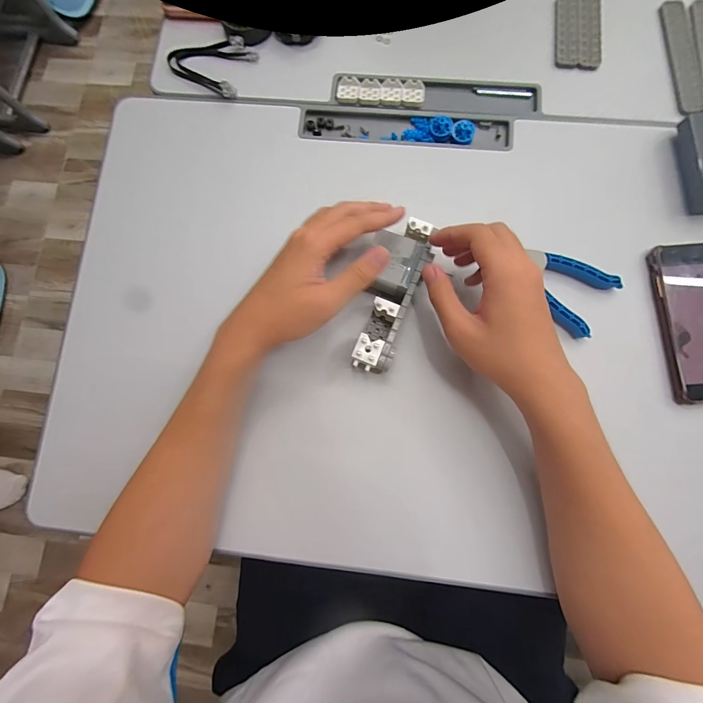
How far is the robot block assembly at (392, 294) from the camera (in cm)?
32.1
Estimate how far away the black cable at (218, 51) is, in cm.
38.0
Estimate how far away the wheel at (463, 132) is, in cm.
36.5
